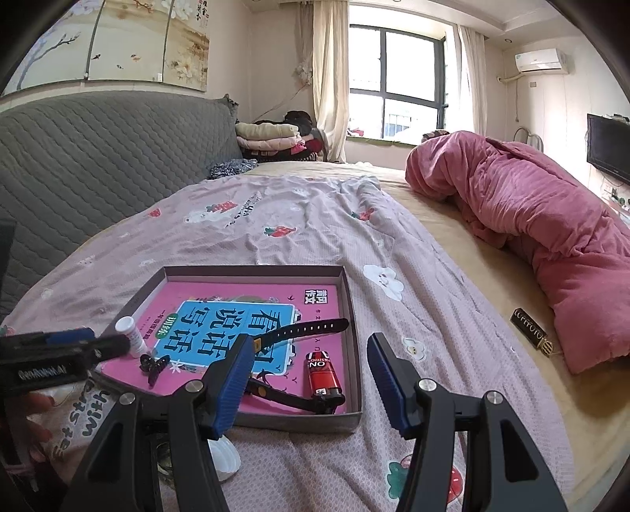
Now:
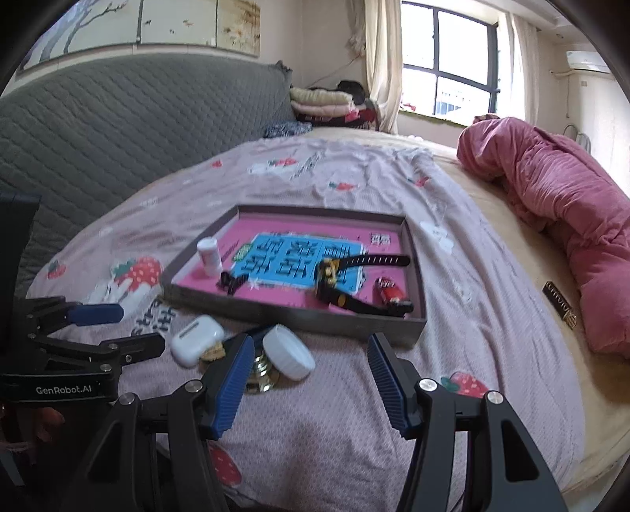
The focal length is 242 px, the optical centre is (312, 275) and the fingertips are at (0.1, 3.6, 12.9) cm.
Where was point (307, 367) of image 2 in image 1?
[227, 472]
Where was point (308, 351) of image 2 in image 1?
[232, 448]
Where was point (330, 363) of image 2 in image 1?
[258, 458]
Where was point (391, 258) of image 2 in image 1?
[324, 325]
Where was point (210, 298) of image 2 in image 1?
[131, 387]
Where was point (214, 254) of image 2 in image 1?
[133, 335]
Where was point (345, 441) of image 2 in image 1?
out of view
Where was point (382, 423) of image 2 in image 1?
out of view
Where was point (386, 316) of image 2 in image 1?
[313, 413]
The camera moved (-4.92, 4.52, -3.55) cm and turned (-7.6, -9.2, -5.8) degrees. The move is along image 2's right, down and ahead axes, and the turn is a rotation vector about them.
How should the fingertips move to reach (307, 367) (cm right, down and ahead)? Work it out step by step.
Match in image 1: (227, 472)
Lens distortion: too large to triangulate
Estimated depth: about 18.8 cm
Right of the camera: about -0.4 cm
Down from the camera: about 7.5 cm
Offset = (right, down, depth) - fingertips = (-0.4, 7.5, 18.8) - (0.1, 3.6, 12.9) = (-0.5, 3.9, 5.9) cm
Would closing now pinch that exact spot? no
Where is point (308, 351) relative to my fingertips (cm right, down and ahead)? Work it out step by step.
Match in image 1: (232, 448)
Lens distortion: too large to triangulate
Estimated depth: about 21.9 cm
Right of the camera: about -0.4 cm
Down from the camera: about 7.2 cm
Offset = (right, down, depth) - fingertips = (-0.4, 7.2, 21.9) - (0.1, 3.6, 12.9) = (-0.5, 3.6, 9.0) cm
Would closing now pinch that exact spot? no
